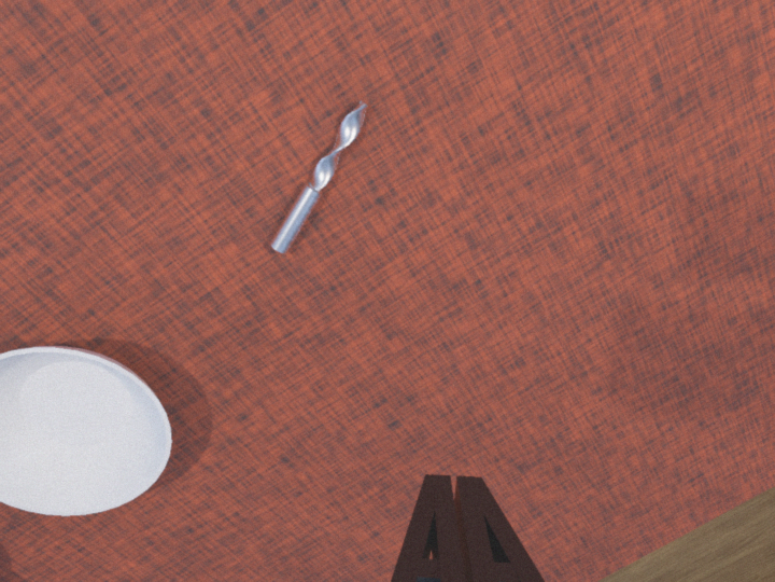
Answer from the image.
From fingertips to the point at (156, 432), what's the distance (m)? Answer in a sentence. The point at (156, 432) is located 0.341 m from the end effector's fingertips.
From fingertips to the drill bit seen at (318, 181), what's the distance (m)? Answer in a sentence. The drill bit seen at (318, 181) is located 0.272 m from the end effector's fingertips.
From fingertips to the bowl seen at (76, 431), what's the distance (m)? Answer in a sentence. The bowl seen at (76, 431) is located 0.381 m from the end effector's fingertips.
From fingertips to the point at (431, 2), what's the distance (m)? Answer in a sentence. The point at (431, 2) is located 0.295 m from the end effector's fingertips.
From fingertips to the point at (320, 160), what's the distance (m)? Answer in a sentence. The point at (320, 160) is located 0.280 m from the end effector's fingertips.
